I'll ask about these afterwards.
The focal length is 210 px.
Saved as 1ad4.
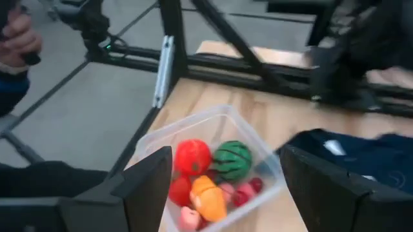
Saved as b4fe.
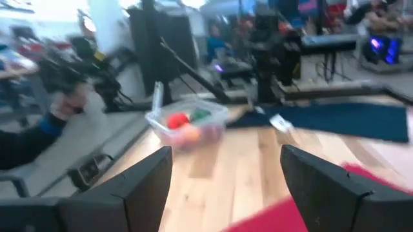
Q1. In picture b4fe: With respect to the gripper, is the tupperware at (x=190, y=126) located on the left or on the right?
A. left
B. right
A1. A. left

